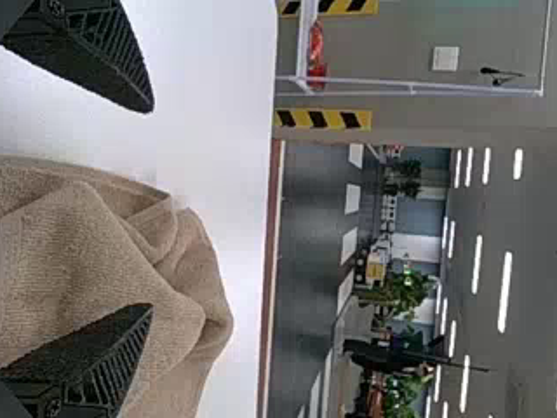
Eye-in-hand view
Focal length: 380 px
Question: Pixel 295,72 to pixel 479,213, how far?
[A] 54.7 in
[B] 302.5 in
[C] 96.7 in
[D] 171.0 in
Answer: B

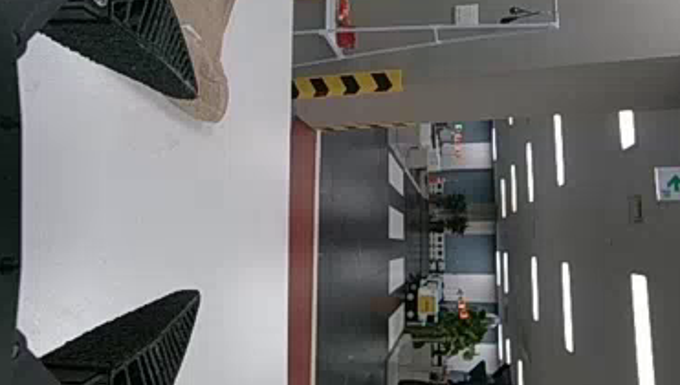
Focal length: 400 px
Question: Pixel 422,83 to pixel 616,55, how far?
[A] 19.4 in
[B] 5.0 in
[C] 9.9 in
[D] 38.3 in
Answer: D

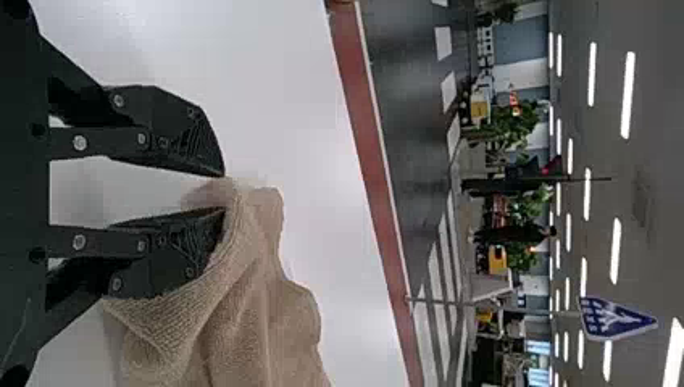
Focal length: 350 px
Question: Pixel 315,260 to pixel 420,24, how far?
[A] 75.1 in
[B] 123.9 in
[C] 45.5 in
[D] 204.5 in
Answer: D

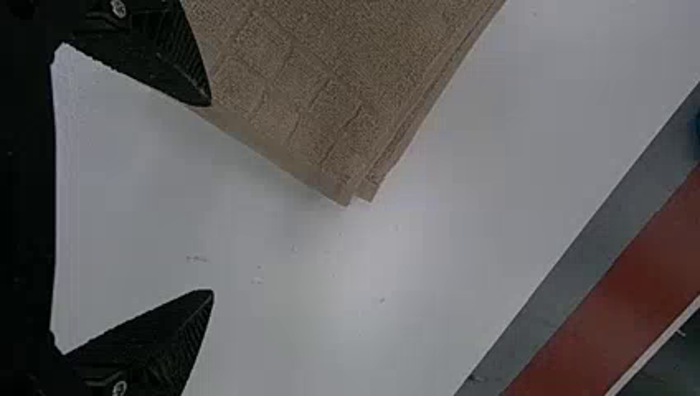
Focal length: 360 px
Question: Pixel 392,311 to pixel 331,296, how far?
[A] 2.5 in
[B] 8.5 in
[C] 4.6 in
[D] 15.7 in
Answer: A

